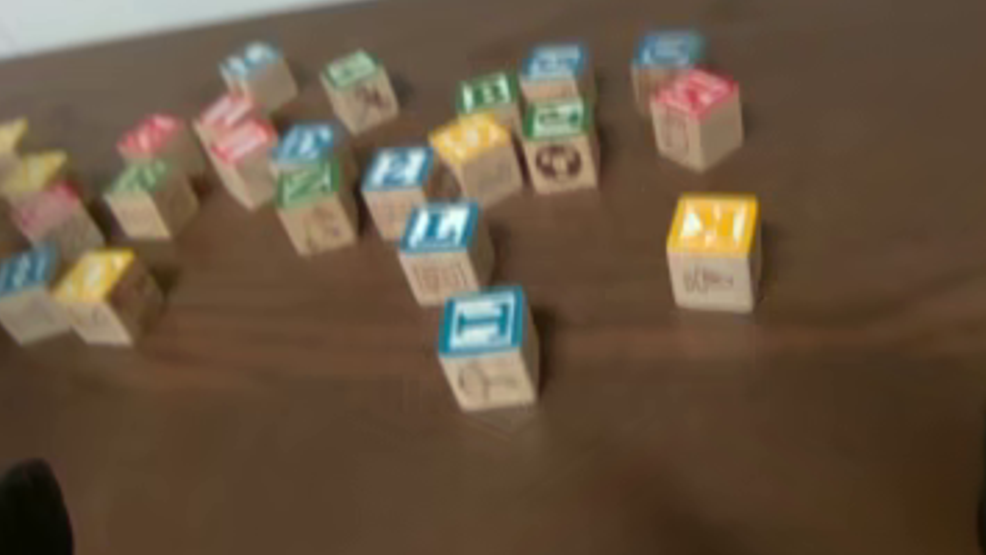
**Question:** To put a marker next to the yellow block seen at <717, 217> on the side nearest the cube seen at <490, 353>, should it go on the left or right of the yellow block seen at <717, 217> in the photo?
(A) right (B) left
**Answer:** B

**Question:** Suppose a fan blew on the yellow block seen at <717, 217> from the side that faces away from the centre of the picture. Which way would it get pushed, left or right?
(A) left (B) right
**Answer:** A

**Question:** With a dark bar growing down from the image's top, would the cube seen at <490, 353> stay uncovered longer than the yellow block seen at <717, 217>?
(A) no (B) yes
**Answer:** B

